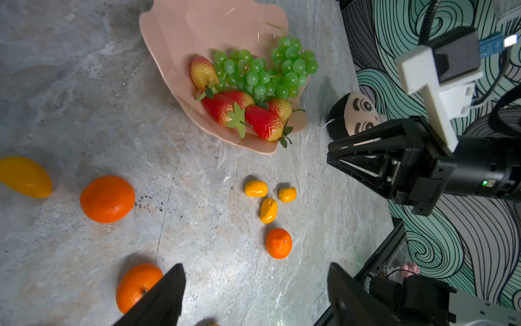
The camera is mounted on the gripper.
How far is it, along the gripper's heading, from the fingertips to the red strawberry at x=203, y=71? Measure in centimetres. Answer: 19.3 centimetres
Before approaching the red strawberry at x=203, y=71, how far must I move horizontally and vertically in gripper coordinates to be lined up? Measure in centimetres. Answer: Left by 6.7 centimetres and up by 8.4 centimetres
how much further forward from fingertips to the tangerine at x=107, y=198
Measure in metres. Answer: 0.078 metres
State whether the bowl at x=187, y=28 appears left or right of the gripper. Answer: Left
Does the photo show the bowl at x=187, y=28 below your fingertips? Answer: No
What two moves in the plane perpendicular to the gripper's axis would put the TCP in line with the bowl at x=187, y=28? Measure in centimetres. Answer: Left by 9.5 centimetres and up by 13.3 centimetres
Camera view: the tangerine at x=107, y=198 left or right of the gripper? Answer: Left
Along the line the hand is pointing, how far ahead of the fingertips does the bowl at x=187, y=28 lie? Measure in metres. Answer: 0.243 metres
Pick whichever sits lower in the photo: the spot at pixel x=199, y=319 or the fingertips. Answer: The spot at pixel x=199, y=319
